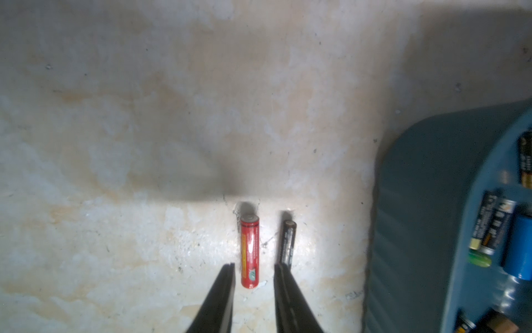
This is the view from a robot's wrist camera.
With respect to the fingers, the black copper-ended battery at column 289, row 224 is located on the right.
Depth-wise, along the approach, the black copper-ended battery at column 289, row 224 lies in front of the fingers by 0.037 m.
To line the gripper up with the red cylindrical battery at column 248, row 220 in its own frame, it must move 0.002 m up.
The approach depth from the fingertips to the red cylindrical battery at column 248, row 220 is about 0.034 m.
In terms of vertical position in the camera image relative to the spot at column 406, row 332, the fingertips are further up.
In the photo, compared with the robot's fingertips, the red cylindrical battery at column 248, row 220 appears higher.
